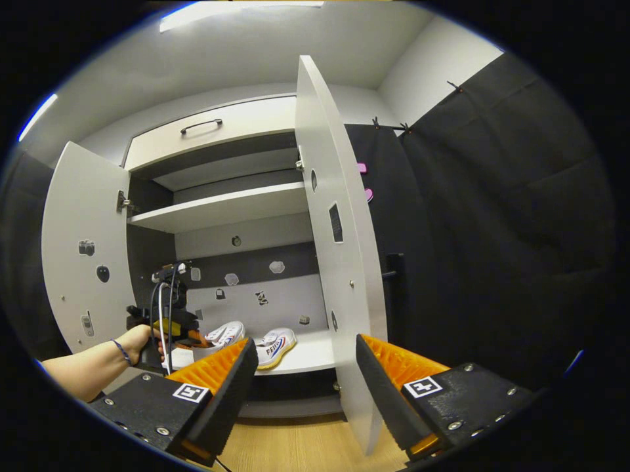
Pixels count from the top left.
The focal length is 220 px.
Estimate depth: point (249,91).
151.6 centimetres
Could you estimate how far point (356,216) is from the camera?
15.5 centimetres
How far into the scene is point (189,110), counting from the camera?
138.2 centimetres
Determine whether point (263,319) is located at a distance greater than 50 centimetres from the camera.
yes
